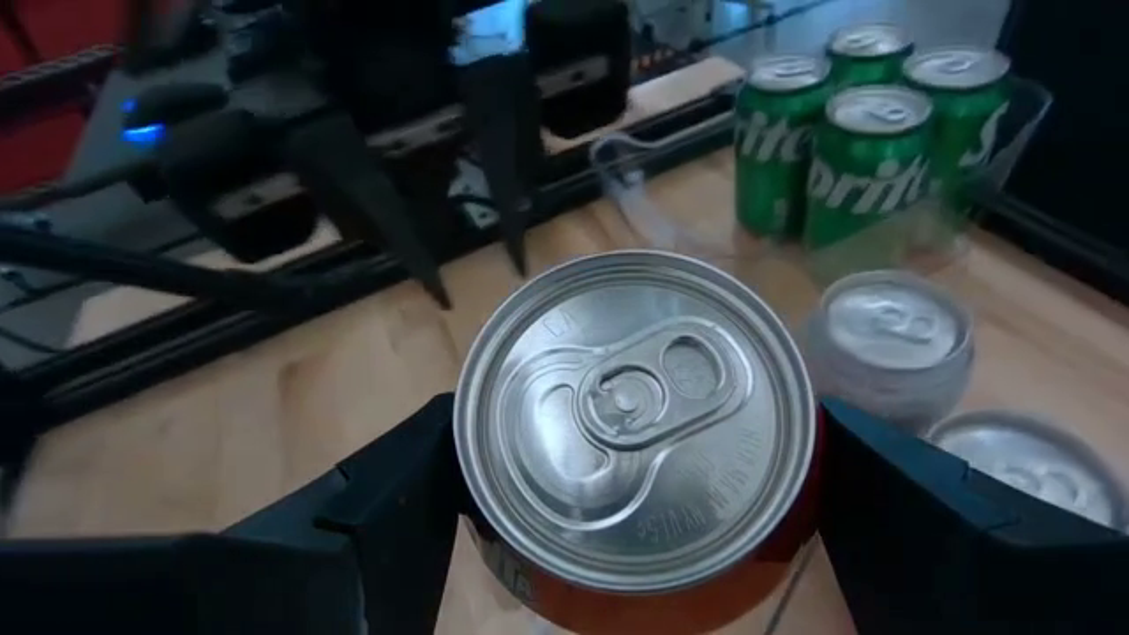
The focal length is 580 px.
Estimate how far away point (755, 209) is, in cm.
43.9
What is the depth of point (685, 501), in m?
0.081
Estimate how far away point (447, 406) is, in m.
0.097
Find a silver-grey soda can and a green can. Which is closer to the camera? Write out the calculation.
Silver-grey soda can: at (888, 343), depth ≈ 22.5 cm
Green can: at (785, 90), depth ≈ 37.6 cm
Comparison: 22.5 < 37.6
Answer: silver-grey soda can
